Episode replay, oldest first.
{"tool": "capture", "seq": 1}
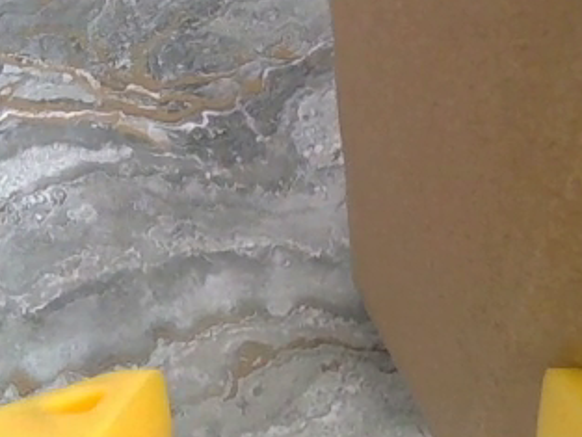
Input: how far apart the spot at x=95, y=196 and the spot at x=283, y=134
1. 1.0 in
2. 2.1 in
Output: 2
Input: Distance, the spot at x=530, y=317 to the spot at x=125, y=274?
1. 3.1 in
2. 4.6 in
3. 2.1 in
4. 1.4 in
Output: 2
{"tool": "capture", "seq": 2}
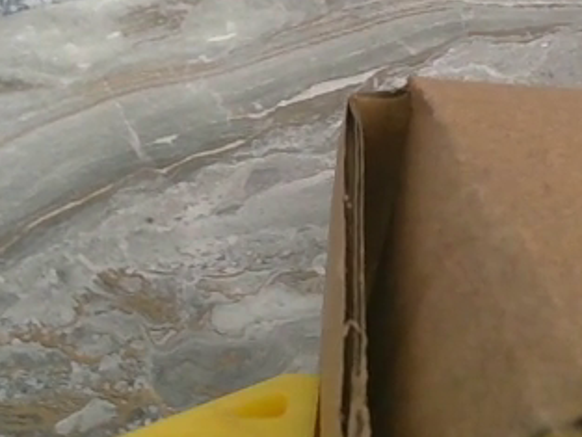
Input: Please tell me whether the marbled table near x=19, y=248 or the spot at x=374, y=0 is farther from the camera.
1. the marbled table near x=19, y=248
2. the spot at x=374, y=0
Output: 2
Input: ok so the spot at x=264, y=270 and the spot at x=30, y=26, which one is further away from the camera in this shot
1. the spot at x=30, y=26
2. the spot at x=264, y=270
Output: 1
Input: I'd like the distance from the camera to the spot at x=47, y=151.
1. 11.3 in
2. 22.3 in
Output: 1
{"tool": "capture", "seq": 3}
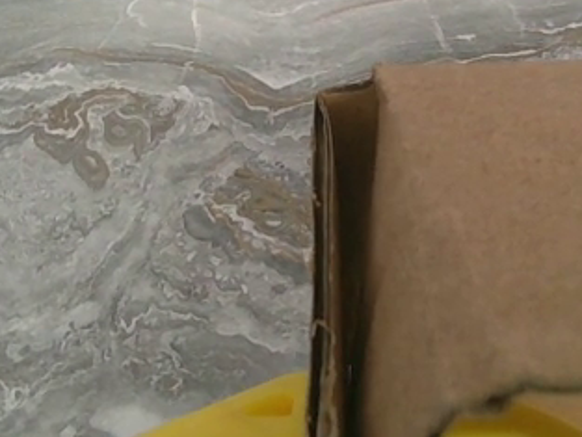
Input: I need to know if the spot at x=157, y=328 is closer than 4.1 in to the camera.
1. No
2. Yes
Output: 1
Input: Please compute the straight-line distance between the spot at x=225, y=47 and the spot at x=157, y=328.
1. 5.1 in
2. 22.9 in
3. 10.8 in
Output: 1
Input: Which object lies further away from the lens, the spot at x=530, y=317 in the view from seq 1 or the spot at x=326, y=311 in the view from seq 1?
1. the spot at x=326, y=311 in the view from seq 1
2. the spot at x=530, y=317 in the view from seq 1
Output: 1
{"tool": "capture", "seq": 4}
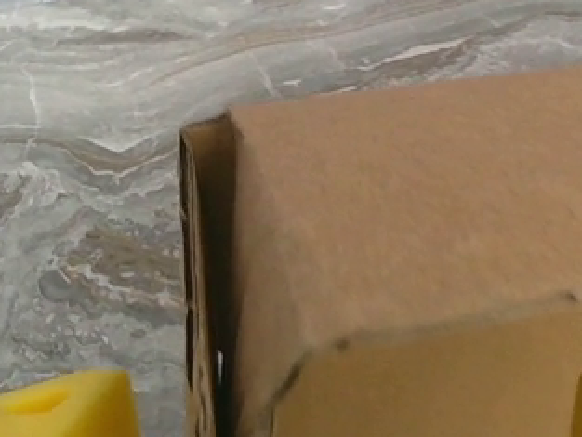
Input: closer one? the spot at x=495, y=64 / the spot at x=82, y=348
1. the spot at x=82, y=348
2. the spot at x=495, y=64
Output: 1
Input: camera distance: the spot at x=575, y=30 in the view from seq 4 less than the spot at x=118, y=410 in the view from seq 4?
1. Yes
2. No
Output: 2
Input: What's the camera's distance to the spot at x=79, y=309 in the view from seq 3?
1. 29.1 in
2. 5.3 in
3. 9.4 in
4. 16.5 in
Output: 3
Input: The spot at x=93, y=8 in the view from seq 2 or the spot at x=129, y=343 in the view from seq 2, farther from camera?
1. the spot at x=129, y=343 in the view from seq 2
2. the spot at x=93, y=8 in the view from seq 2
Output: 2
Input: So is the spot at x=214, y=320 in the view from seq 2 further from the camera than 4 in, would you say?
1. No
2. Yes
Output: 2
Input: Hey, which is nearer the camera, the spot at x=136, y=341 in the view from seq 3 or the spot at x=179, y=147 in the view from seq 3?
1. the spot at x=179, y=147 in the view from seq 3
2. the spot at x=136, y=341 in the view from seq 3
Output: 2
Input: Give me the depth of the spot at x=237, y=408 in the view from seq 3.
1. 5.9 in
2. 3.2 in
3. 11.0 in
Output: 2
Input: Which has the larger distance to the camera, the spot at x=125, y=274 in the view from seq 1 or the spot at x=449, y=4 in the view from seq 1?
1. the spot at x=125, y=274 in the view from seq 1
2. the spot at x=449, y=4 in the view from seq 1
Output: 1
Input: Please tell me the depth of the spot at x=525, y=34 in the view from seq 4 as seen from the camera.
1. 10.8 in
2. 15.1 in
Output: 2
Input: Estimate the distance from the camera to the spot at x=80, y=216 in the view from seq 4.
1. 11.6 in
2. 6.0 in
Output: 1
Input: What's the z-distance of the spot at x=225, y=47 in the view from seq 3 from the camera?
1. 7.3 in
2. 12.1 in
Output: 2
